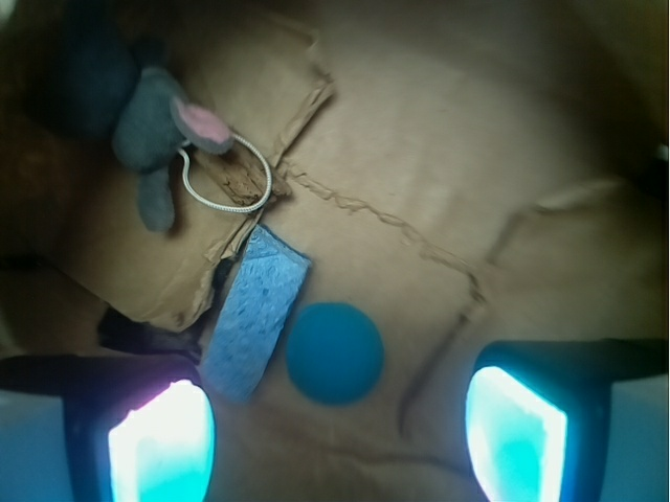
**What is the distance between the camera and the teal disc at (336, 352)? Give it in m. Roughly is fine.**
about 0.16 m

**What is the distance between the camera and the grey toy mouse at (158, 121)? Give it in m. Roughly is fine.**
about 0.12 m

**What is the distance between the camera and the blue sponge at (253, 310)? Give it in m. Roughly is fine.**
about 0.14 m

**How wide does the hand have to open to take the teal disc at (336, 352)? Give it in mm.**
about 46 mm

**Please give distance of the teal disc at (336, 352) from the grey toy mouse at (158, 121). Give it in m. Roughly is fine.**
about 0.12 m

